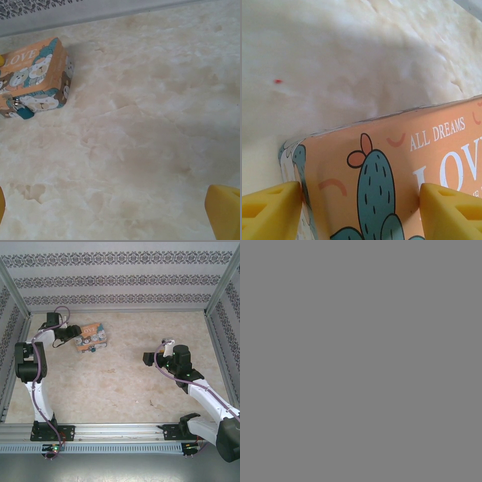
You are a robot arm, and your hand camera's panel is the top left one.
the tiny blue padlock @ column 25, row 112 left/right from fingers (inches) ... 6.0 to the left
the tiny blue padlock @ column 25, row 112 along-axis distance ahead of gripper (inches) ... 11.7
